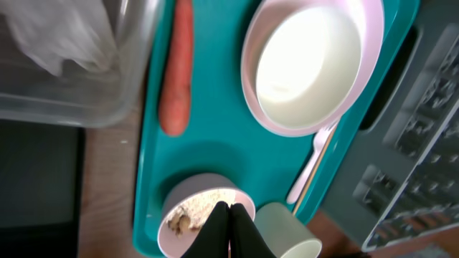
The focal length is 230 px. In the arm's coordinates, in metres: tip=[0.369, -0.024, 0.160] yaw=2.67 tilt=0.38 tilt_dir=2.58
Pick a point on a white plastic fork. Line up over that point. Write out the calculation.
White plastic fork: pixel (320, 142)
Going straight down, the gripper lands at: (172, 98)
Offset right in the picture: about 0.209 m
Offset up in the picture: about -0.101 m
Picture right, in the arm's axes = (cos(yaw), sin(yaw)) = (cos(2.67), sin(2.67)) = (-0.891, 0.454)
Picture up, in the arm's axes = (-sin(yaw), cos(yaw)) = (-0.454, -0.891)
Move = offset right * picture right + offset up * picture up = 0.209 * (-0.891, 0.454) + (-0.101) * (-0.454, -0.891) = (-0.140, 0.185) m
New position = tip + move = (0.369, -0.024) + (-0.140, 0.185) = (0.229, 0.161) m
Distance to move = sqrt((-0.140)^2 + 0.185^2) = 0.232 m
Lined up before moving (within 0.02 m)? 0.232 >= 0.02, so no
